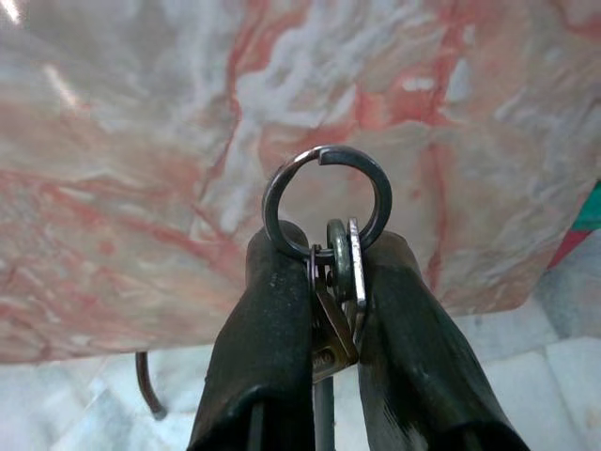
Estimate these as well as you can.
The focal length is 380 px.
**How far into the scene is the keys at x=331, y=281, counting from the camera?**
8.3 cm.

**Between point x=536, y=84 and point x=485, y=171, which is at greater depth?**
Point x=485, y=171.

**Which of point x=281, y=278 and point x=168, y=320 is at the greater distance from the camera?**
Point x=168, y=320.

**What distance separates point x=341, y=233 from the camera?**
8.2 cm.

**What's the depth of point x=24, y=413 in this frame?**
81.3 cm.

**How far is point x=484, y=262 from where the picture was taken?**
46.2 cm.

